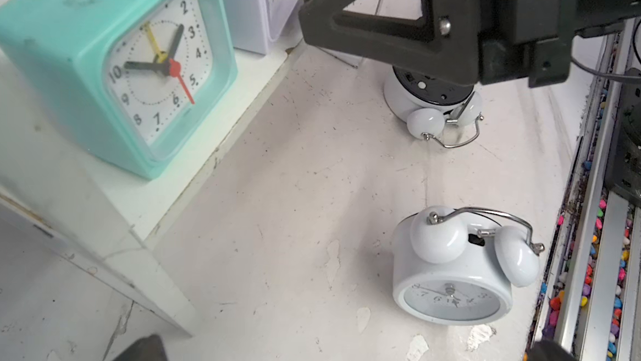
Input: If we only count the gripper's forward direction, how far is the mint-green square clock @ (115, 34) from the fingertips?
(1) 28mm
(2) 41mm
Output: 2
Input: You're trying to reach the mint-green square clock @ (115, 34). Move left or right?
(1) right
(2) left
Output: 2
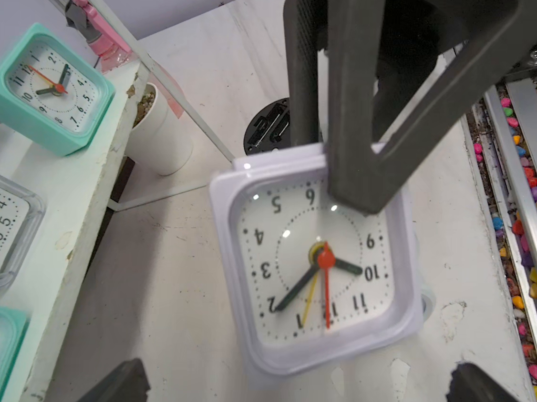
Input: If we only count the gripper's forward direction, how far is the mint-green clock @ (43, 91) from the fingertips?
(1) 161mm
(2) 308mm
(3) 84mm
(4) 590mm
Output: 1
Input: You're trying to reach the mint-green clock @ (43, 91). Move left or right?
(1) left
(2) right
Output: 1
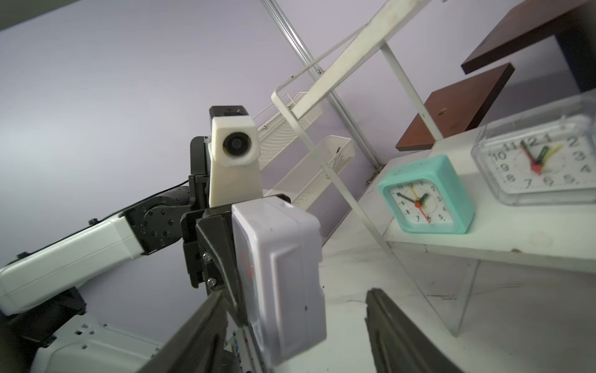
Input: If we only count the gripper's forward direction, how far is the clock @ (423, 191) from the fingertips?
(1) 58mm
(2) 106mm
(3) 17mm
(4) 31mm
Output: 2
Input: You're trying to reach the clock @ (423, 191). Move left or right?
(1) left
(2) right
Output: 2
